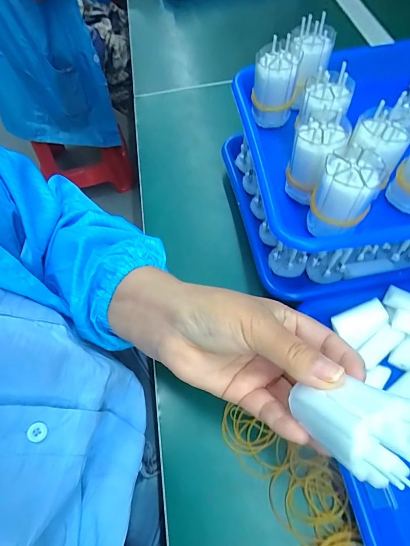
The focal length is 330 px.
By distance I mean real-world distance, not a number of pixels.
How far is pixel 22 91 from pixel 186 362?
1.32m

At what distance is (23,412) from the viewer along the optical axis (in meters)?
0.20

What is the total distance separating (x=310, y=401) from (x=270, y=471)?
4.74 inches

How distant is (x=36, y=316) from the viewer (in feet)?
0.75

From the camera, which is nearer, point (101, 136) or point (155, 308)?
point (155, 308)

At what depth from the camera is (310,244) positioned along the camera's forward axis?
0.25 metres

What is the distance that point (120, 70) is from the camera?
3.718ft

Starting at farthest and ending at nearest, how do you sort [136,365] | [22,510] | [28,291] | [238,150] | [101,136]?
[101,136]
[238,150]
[136,365]
[28,291]
[22,510]

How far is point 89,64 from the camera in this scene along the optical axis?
1087mm

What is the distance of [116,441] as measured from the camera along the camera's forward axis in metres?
0.27

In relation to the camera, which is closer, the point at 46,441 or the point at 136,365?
the point at 46,441

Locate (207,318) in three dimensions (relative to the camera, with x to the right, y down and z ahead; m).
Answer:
(0.001, 0.031, 0.207)

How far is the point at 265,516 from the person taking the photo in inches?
9.25

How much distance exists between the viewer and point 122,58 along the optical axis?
1.12 meters

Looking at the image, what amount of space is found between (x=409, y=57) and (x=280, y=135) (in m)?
0.16

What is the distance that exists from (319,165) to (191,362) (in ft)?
0.57

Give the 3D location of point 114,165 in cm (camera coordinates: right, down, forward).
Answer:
(-38.3, -43.6, 140.8)

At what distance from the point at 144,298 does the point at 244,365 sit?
0.09 metres

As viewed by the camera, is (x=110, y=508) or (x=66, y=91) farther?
(x=66, y=91)

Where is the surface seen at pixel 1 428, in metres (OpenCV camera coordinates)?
(-0.128, 0.098, 0.190)

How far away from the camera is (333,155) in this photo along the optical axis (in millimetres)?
245

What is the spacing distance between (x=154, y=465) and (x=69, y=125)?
1.29 m

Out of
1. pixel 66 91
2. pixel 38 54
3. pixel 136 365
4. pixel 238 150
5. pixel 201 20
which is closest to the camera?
pixel 136 365
